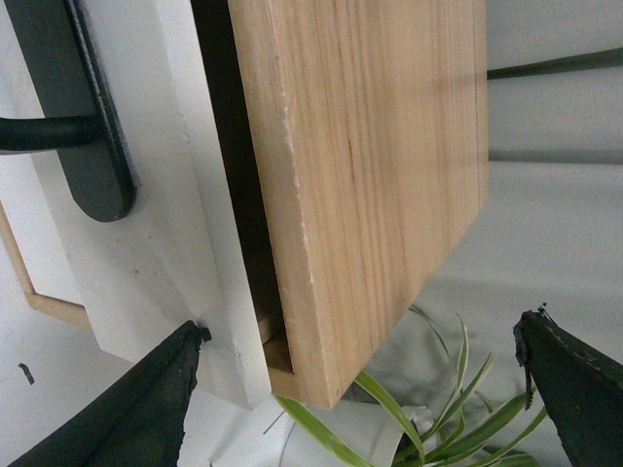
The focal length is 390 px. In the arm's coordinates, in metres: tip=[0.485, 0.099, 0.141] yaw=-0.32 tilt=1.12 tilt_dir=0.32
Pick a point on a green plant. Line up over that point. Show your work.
Green plant: at (459, 445)
Going straight down, the gripper lands at: (324, 323)
Error right in the image ≈ 0.373 m
Error up in the image ≈ -0.191 m
Image right, in the arm's axes = (cos(yaw), sin(yaw)) = (cos(-0.32), sin(-0.32)) = (0.949, -0.315)
Image up, in the arm's axes = (-sin(yaw), cos(yaw)) = (0.315, 0.949)
Move = error right × image right + error up × image up = 0.373 × (0.949, -0.315) + (-0.191) × (0.315, 0.949) = (0.294, -0.299) m
Target = tip + move = (0.485, 0.099) + (0.294, -0.299) = (0.779, -0.200) m
Length of the move = √(0.294² + (-0.299)²) = 0.419 m
Lined up to begin with (within 0.02 m)? 0.419 ≥ 0.02, so no
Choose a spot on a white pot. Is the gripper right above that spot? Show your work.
White pot: at (364, 425)
Going straight down, the gripper lands at: (324, 323)
Error right in the image ≈ 0.302 m
Error up in the image ≈ -0.163 m
Image right, in the arm's axes = (cos(yaw), sin(yaw)) = (cos(-0.32), sin(-0.32)) = (0.949, -0.315)
Image up, in the arm's axes = (-sin(yaw), cos(yaw)) = (0.315, 0.949)
Move = error right × image right + error up × image up = 0.302 × (0.949, -0.315) + (-0.163) × (0.315, 0.949) = (0.235, -0.250) m
Target = tip + move = (0.485, 0.099) + (0.235, -0.250) = (0.720, -0.151) m
Length of the move = √(0.235² + (-0.250)²) = 0.343 m
Lined up (within 0.02 m)? 0.343 ≥ 0.02, so no
